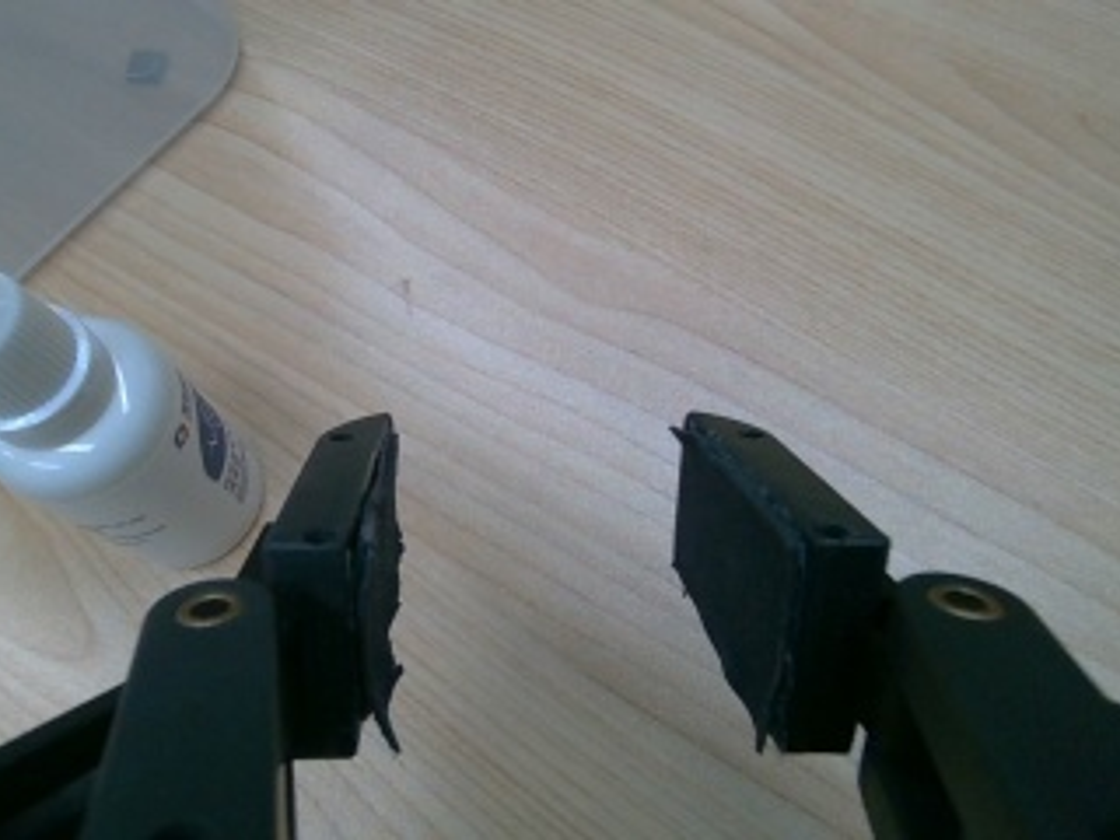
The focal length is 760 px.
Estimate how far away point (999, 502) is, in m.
0.150
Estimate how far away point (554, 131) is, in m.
0.195
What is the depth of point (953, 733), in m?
0.055
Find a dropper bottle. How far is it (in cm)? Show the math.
Position in the image: (92, 428)
Edge pixels: (13, 488), (97, 319)
Span in the image = √((97 − 13)² + (488 − 319)²) = 189 px
True span ≈ 2.8 cm
Depth = focal length × true span ÷ span in the image = 760 × 2.8 ÷ 189 = 11.3 cm
